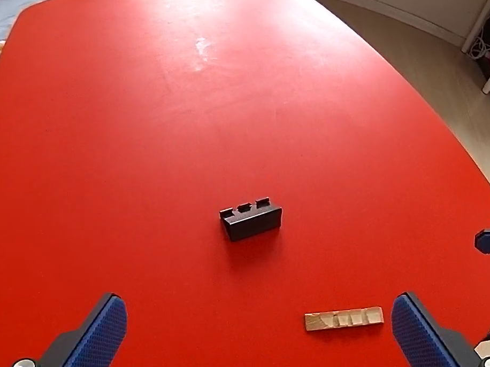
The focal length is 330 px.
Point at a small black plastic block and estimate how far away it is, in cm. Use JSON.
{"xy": [251, 221], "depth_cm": 23.2}
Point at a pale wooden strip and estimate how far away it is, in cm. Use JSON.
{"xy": [344, 320], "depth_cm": 21.2}
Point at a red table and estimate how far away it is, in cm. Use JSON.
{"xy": [160, 102], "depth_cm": 30.4}
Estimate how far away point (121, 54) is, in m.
0.34
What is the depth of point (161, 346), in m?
0.19
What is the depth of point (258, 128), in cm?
30.2
